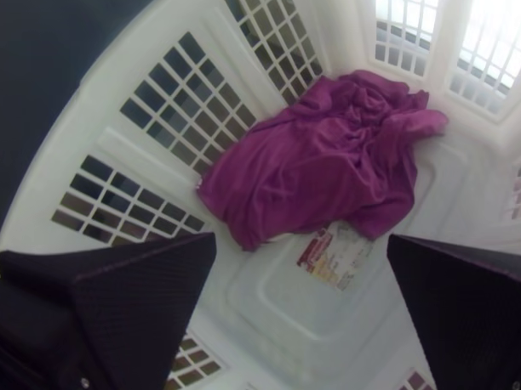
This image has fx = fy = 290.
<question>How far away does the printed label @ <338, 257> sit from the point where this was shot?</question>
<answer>30.9 centimeters</answer>
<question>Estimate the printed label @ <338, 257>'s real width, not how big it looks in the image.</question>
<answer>6.3 centimeters</answer>
